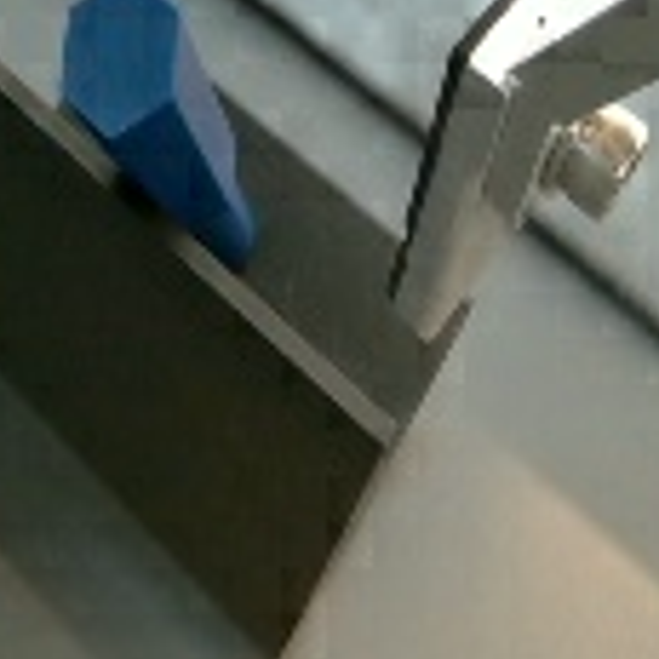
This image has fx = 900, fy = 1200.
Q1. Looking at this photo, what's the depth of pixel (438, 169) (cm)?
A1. 11.6 centimeters, roughly.

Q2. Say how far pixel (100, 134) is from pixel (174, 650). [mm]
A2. My estimate is 79 millimeters.

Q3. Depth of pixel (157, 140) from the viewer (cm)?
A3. 15.2 centimeters.

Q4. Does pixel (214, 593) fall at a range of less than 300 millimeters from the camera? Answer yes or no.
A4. Yes

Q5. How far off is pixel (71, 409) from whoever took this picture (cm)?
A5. 19.3 centimeters, roughly.

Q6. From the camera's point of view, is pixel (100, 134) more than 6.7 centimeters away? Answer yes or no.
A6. Yes

